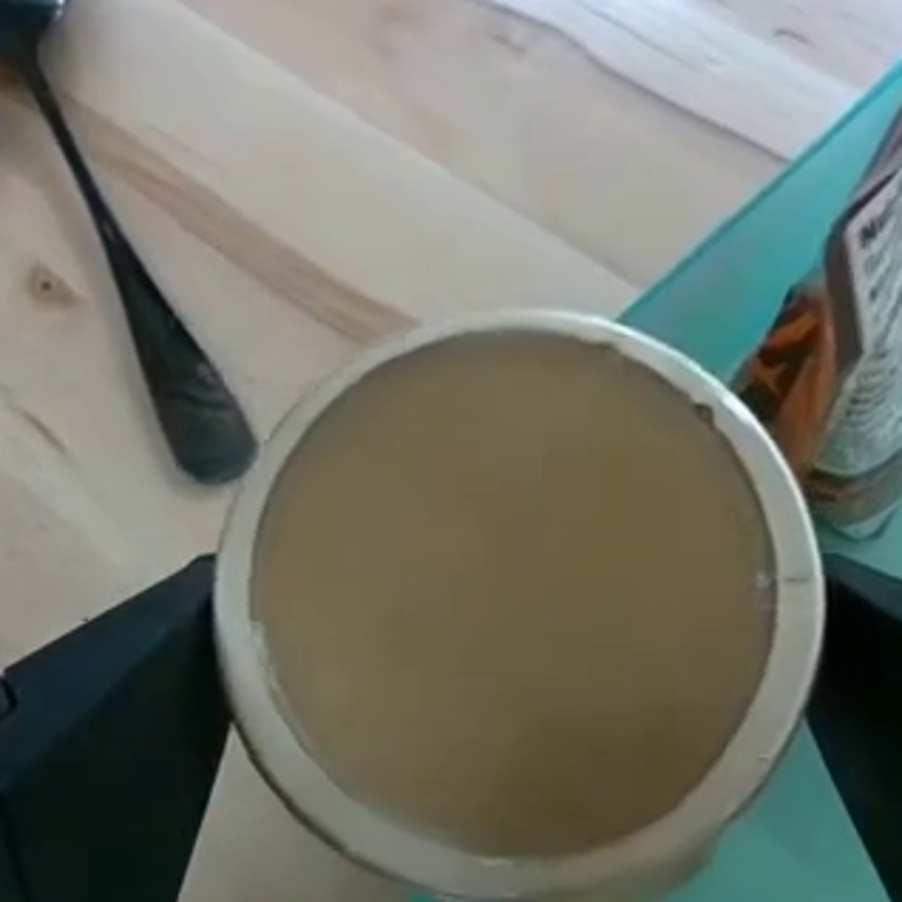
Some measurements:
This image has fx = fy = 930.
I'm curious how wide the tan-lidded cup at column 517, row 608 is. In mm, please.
That'd be about 56 millimetres.
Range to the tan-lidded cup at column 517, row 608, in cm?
About 9.0 centimetres from the camera.
